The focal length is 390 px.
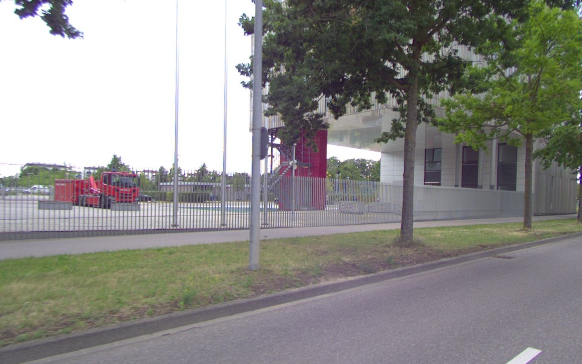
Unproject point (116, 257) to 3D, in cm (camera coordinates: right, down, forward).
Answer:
(-377, 157, 825)

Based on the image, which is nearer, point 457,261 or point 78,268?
point 78,268

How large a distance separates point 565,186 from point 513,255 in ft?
141

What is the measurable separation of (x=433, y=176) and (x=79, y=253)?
44362 mm

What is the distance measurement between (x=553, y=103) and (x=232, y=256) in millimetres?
15500

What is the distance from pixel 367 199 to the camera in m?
20.7

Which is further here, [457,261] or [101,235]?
[101,235]

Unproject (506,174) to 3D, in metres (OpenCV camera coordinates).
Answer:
(22.15, -0.71, 41.41)

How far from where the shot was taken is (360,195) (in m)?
20.2

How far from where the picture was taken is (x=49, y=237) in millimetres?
10692

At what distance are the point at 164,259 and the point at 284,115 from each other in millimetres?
5530

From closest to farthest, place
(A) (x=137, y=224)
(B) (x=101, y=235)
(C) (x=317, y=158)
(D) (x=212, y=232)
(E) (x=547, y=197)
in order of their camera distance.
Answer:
(B) (x=101, y=235) < (D) (x=212, y=232) < (A) (x=137, y=224) < (C) (x=317, y=158) < (E) (x=547, y=197)

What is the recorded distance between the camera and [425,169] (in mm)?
47891

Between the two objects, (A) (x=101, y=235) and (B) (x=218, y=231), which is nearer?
(A) (x=101, y=235)

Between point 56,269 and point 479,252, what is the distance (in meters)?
9.88

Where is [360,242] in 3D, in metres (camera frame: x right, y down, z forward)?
(2.02, 1.72, 11.51)

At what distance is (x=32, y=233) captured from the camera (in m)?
10.4

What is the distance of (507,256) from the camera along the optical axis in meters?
10.7

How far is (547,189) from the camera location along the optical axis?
4133cm

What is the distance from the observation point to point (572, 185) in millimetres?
47721

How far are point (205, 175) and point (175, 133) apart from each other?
77.4 inches

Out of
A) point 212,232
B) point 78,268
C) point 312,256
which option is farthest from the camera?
point 212,232

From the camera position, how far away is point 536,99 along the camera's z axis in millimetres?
18561
